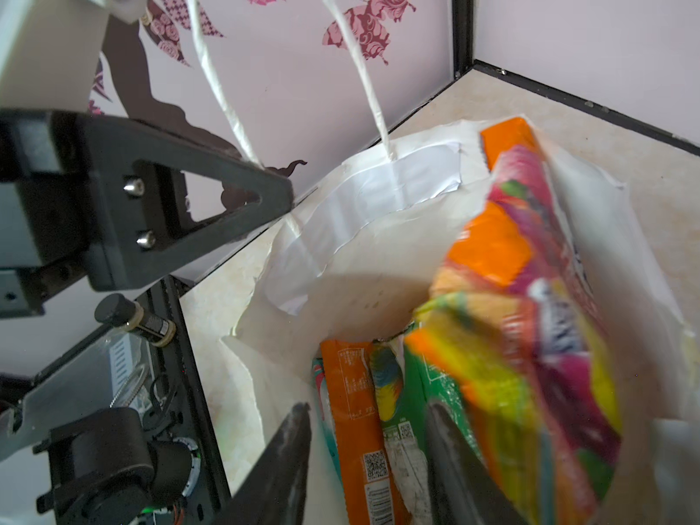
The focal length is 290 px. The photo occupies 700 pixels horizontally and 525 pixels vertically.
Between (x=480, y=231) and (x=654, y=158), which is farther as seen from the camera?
(x=654, y=158)

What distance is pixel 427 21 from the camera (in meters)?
0.547

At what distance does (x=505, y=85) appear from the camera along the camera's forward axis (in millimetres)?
533

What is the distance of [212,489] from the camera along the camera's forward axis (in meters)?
0.367

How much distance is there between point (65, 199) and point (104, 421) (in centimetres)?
27.9

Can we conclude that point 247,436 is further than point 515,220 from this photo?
Yes

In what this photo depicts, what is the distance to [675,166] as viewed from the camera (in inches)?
14.27

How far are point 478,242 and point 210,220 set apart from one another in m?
0.127

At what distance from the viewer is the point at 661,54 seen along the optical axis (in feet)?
1.194

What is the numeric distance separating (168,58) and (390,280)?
16.14 inches

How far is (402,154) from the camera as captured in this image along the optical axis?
0.569ft

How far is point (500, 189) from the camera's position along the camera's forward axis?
13.2cm

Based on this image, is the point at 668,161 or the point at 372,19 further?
the point at 372,19

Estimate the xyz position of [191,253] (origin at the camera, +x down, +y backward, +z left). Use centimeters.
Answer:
(-0.4, -14.0, 7.3)

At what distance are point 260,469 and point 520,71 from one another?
2.327 feet

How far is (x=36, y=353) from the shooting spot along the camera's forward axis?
21.73 inches

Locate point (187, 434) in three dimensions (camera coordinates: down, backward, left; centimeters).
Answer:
(20.9, -40.6, 21.1)

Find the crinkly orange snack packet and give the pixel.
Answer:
[519, 308]
